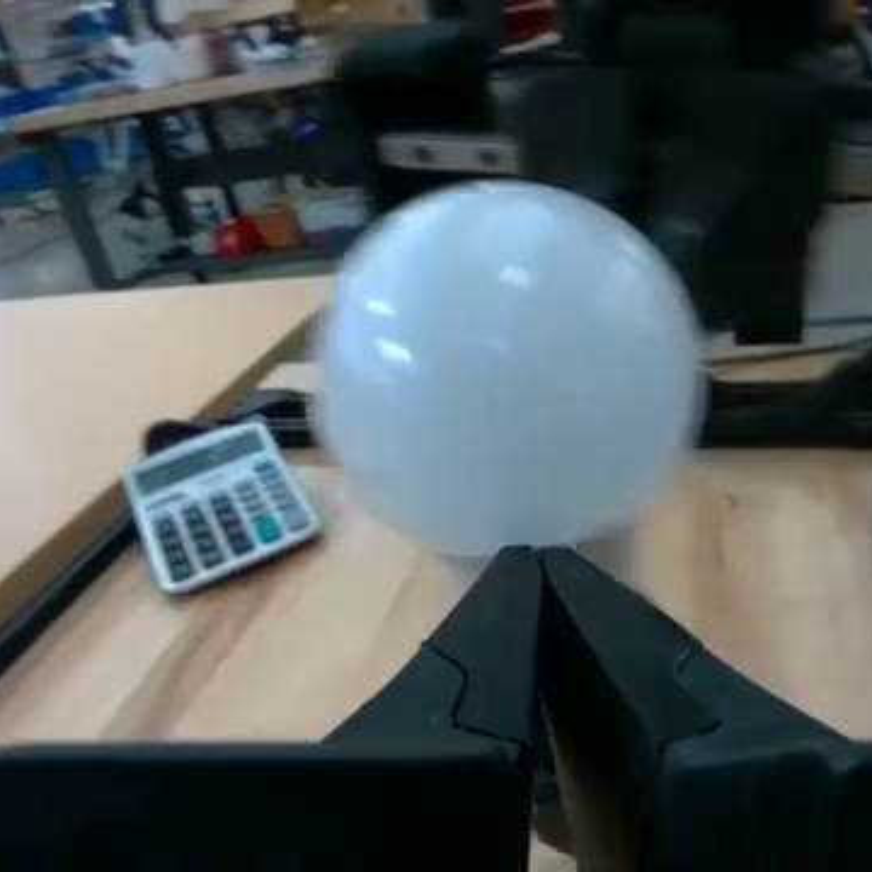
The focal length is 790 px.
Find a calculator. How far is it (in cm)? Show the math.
Position in the image: (214, 495)
Endpoints: (141, 537), (292, 473)
Size in pixels = sqrt((292 - 141)^2 + (537 - 473)^2) = 164 px
Actual size: about 12.3 cm
Distance from the camera = focal length * actual size / size in pixels = 790 * 12.3 / 164 = 59.2 cm
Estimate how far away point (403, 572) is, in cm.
53.4
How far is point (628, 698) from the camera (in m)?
0.066
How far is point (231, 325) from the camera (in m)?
1.063
